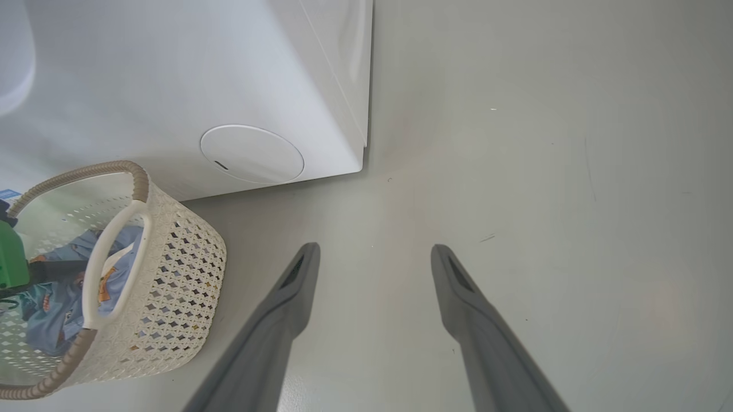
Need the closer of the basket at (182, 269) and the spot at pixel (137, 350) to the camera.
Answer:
The spot at pixel (137, 350).
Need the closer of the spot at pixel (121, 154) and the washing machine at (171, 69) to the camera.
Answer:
The washing machine at (171, 69).
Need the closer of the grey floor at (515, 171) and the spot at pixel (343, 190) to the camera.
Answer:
The grey floor at (515, 171).
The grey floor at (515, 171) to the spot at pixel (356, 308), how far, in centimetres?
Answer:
Approx. 21.4 cm.
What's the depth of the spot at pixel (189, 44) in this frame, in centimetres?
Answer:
Approx. 18.3 cm.
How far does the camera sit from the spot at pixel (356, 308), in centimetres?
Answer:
Approx. 28.4 cm.
